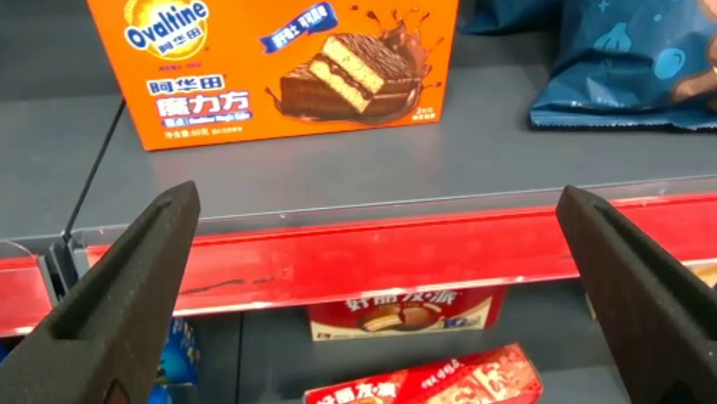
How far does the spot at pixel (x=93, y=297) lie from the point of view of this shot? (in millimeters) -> 81 millimeters
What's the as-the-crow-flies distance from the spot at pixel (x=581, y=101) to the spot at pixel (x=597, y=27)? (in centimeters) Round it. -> 5 centimeters
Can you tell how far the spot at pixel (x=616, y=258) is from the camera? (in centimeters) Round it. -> 10 centimeters
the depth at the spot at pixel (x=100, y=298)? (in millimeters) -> 82 millimeters
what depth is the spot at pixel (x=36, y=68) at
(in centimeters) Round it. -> 38 centimeters
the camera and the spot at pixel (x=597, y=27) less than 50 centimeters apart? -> Yes
